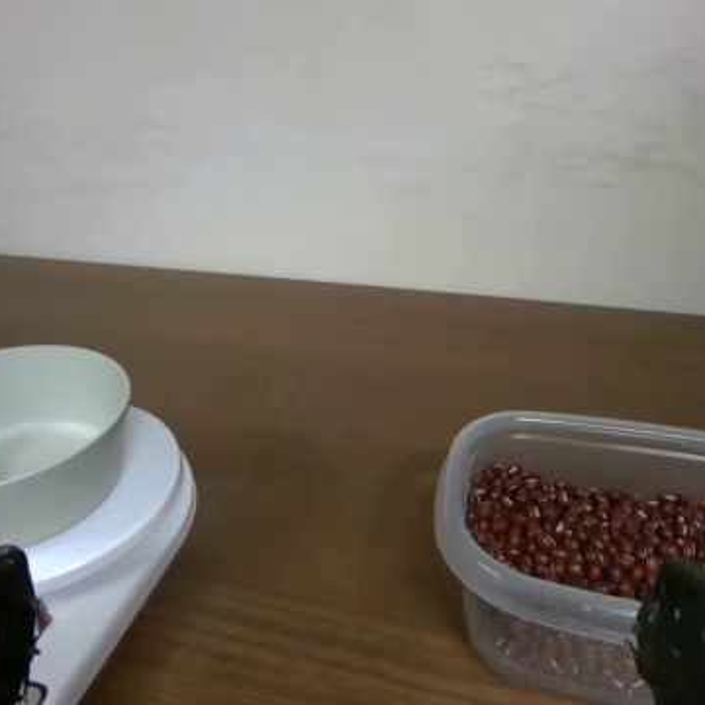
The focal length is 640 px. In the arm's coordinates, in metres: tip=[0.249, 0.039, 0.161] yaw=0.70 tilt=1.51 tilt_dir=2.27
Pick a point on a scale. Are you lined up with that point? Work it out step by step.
Scale: pixel (98, 539)
Where the gripper would land if lowered vertically: below the image
Offset right in the image ≈ -0.114 m
Offset up in the image ≈ 0.142 m
Image right, in the arm's axes = (cos(yaw), sin(yaw)) = (cos(0.70), sin(0.70)) = (0.765, 0.644)
Image up, in the arm's axes = (-sin(yaw), cos(yaw)) = (-0.644, 0.765)
Move = offset right × image right + offset up × image up = -0.114 × (0.765, 0.644) + 0.142 × (-0.644, 0.765) = (-0.179, 0.035) m
Goal = tip + move = (0.249, 0.039) + (-0.179, 0.035) = (0.070, 0.074) m
Distance to move = √((-0.179)² + 0.035²) = 0.182 m
Lined up (within 0.02 m)? 0.182 ≥ 0.02, so no
